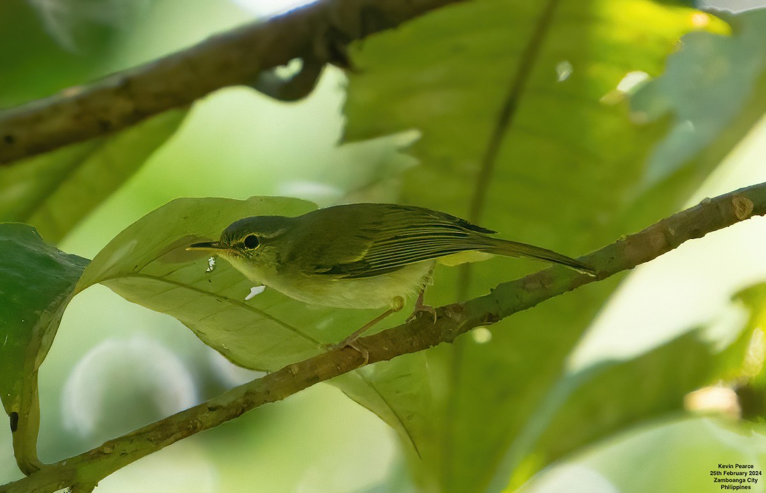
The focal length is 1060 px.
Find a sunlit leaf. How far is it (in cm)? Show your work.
Location: (219, 289)
Edge pixels: (118, 236), (338, 340)
Size in the image = √((338 − 118)² + (340 − 236)²) = 243 px
True size ≈ 6.5 cm
Distance from the camera = focal length × true size ÷ size in the image = 1060 × 6.5 ÷ 243 = 28.4 cm
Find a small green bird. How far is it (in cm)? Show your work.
Location: (361, 253)
Edge pixels: (190, 247), (591, 268)
Size in the image = √((591 − 190)² + (268 − 247)²) = 402 px
True size ≈ 11.3 cm
Distance from the camera = focal length × true size ÷ size in the image = 1060 × 11.3 ÷ 402 = 29.8 cm
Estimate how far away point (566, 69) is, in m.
0.344
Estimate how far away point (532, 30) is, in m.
0.343
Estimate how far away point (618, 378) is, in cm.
32.5
